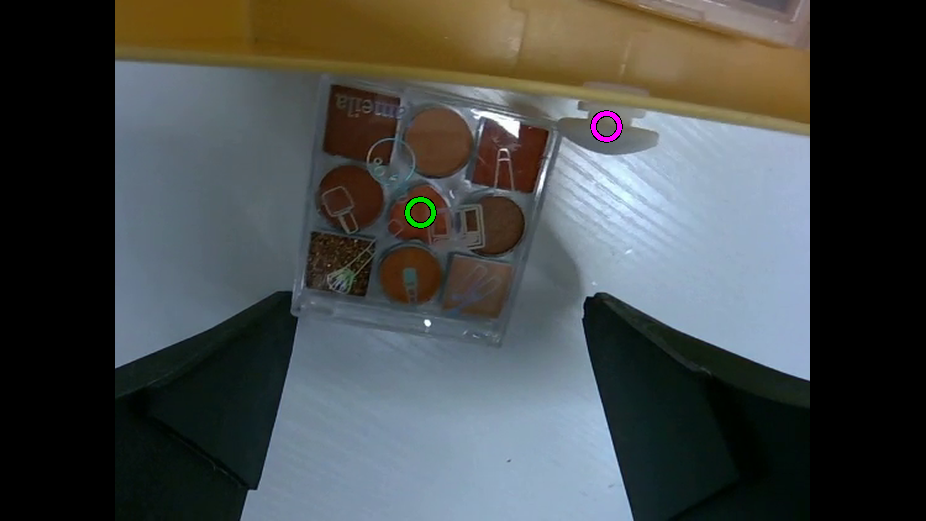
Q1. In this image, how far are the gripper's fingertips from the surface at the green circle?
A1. The gap between the jaw tips and the surface at the green circle is about 30 millimetres.

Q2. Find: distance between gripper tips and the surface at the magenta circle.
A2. The gap from the gripper tips to the surface at the magenta circle is around 71 millimetres.

